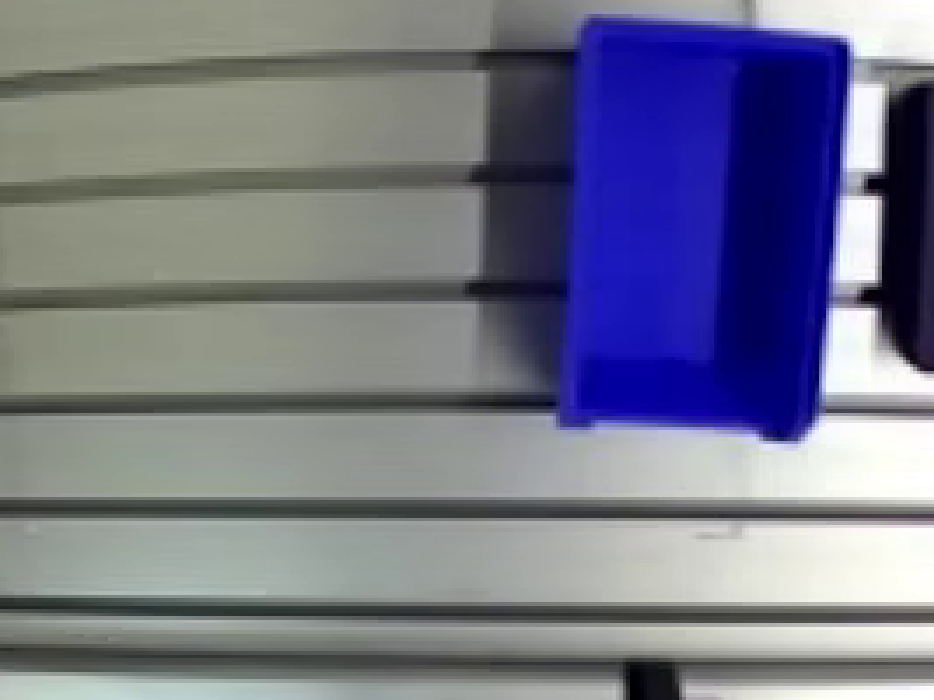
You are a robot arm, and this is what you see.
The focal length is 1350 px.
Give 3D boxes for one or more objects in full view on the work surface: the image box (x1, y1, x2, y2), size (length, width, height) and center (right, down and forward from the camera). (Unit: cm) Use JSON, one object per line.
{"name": "blue plastic bin", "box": [560, 18, 850, 441], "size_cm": [16.4, 10.3, 6.5], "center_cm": [9.4, -5.1, 54.5]}

